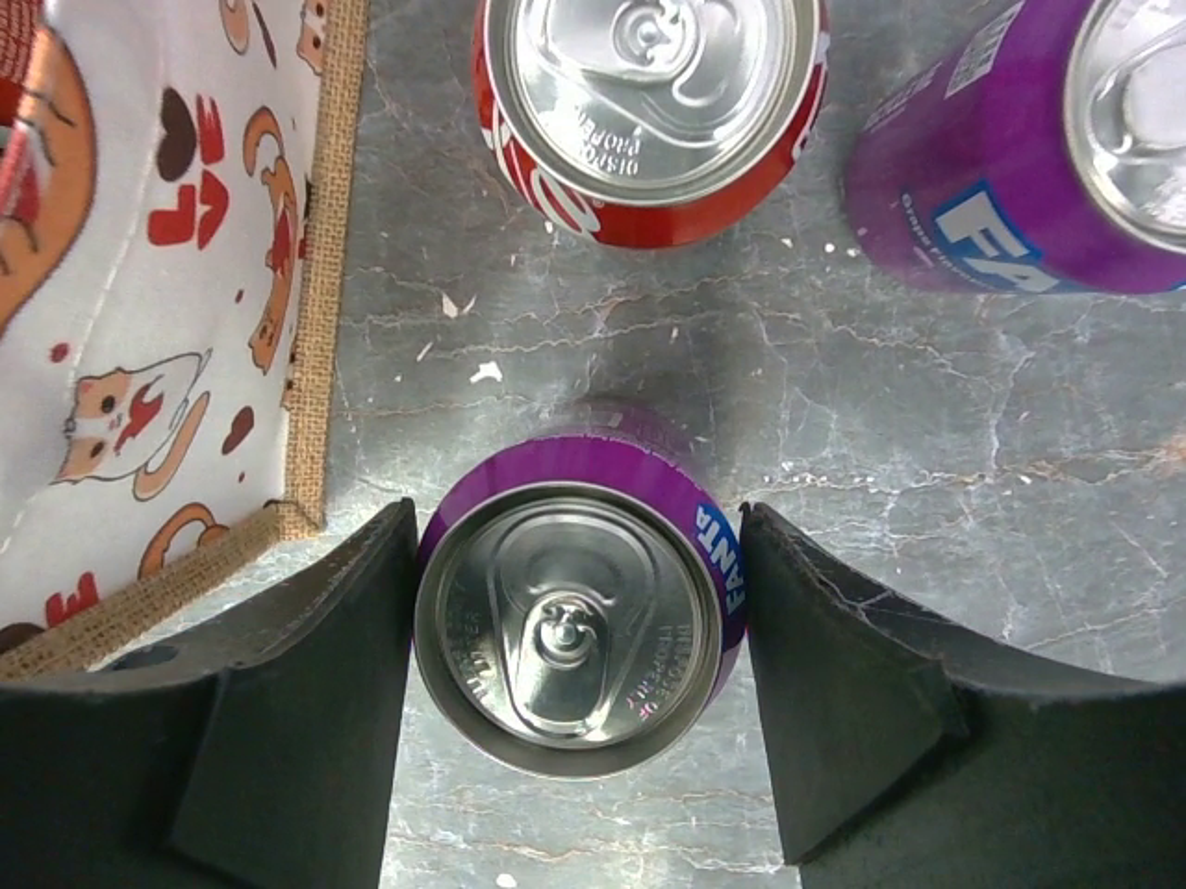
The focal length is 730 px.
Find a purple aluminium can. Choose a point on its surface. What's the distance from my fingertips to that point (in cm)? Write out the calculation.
Where the fingertips would meet: at (584, 528), depth ≈ 14.9 cm
Purple aluminium can: at (582, 601), depth ≈ 12.7 cm
Forward = object depth - fingertip depth = 12.7 - 14.9 = -2.2 cm
Right of the fingertips ≈ 0.0 cm
Down from the fingertips ≈ 1.0 cm
Straight-line distance = sqrt(forward^2 + right^2 + down^2) = sqrt((-2.2)^2 + 0.0^2 + 1.0^2) = 2.4 cm
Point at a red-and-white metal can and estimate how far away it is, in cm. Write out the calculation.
Location: (643, 121)
Edges: (480, 124), (812, 124)
Apparent span = 812 - 480 = 332 px
Physical span ≈ 5.9 cm
Distance = focal length * physical span / apparent span = 730 * 5.9 / 332 = 13.0 cm
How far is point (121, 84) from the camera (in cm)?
10.8
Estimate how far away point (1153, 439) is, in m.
0.234
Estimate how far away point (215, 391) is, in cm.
18.2
